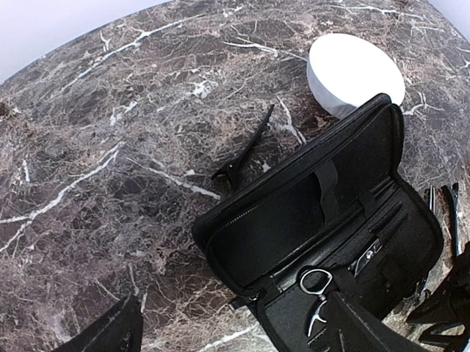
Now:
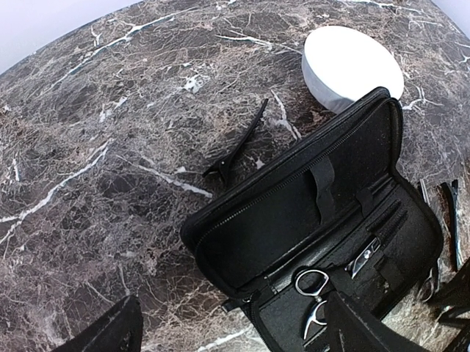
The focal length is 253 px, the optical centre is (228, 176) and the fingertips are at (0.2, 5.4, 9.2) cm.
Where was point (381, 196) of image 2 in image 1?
[383, 198]
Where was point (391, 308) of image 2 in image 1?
[393, 307]
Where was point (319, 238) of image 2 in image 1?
[322, 239]
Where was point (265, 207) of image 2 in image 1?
[272, 207]
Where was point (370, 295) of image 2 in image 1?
[372, 294]
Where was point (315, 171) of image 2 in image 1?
[319, 173]
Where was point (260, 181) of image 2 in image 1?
[268, 182]
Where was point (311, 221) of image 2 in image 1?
[316, 222]
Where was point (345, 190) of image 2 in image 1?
[348, 192]
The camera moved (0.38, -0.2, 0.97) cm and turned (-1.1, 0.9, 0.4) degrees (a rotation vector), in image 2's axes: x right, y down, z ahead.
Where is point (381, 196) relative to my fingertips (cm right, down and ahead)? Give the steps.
Match in image 1: (383, 198)
Lens distortion: too large to triangulate
Depth ≈ 23.3 cm
Right of the camera ≈ 16.2 cm
Down from the camera ≈ 2.0 cm
From the fingertips = (right, down, depth) − fingertips = (16.2, 2.0, 23.3) − (0.2, 5.4, 9.2) = (16.0, -3.4, 14.1) cm
If I closed now, would that point be between the fingertips? no
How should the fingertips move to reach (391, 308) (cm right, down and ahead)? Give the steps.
Match in image 1: (393, 307)
Lens distortion: too large to triangulate
Depth ≈ 18.9 cm
Right of the camera ≈ 16.1 cm
Down from the camera ≈ 13.0 cm
From the fingertips = (right, down, depth) − fingertips = (16.1, 13.0, 18.9) − (0.2, 5.4, 9.2) = (15.9, 7.6, 9.7) cm
If I closed now, would that point be between the fingertips? no
